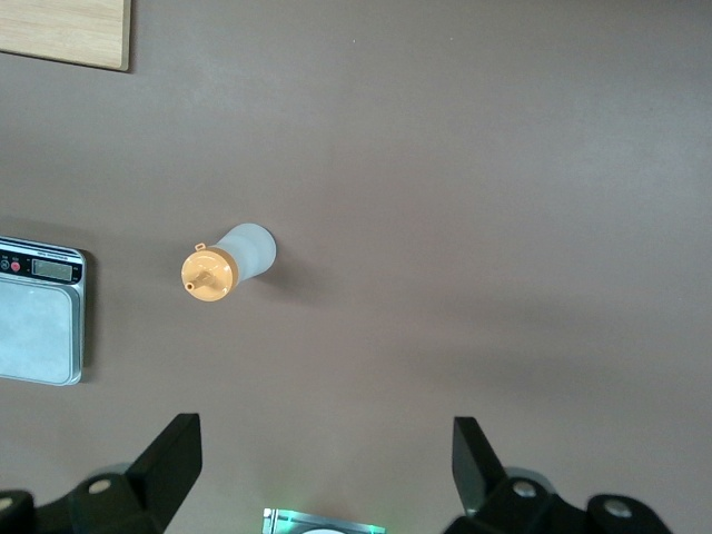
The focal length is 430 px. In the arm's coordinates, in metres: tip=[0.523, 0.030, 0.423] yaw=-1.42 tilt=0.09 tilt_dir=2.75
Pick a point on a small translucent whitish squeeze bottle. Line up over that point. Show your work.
Small translucent whitish squeeze bottle: at (246, 253)
Going straight down, the gripper lands at: (362, 252)
Error right in the picture: about -0.129 m
Error up in the picture: about 0.016 m
Picture right, in the arm's axes = (cos(yaw), sin(yaw)) = (cos(-1.42), sin(-1.42)) = (0.150, -0.989)
Picture up, in the arm's axes = (-sin(yaw), cos(yaw)) = (0.989, 0.150)
Move = error right * picture right + error up * picture up = -0.129 * (0.150, -0.989) + 0.016 * (0.989, 0.150) = (-0.004, 0.130) m
Goal = tip + move = (0.523, 0.030) + (-0.004, 0.130) = (0.519, 0.160) m
Length of the move = sqrt((-0.004)^2 + 0.130^2) = 0.130 m
Lined up before the move (within 0.02 m)? 0.130 >= 0.02, so no
